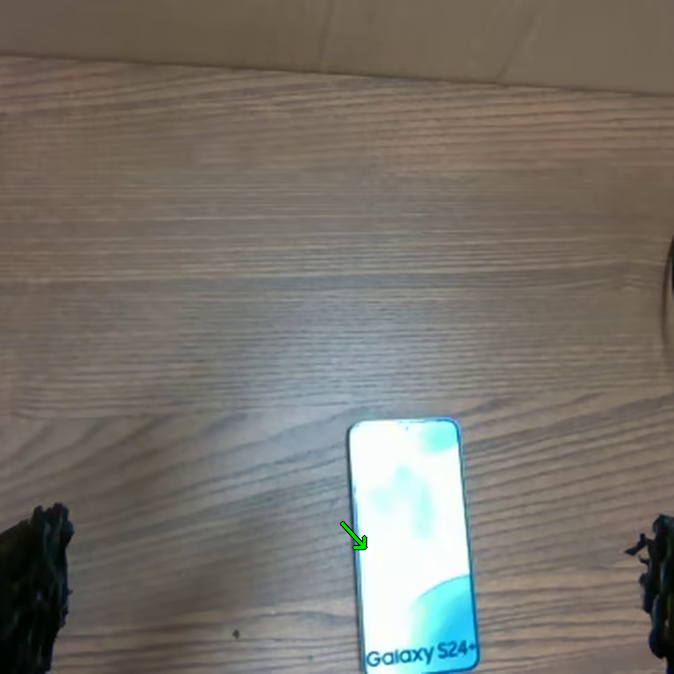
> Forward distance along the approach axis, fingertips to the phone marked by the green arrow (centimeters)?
21.3 centimetres.
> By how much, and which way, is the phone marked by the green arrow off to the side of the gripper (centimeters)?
Right 0.1 centimetres.
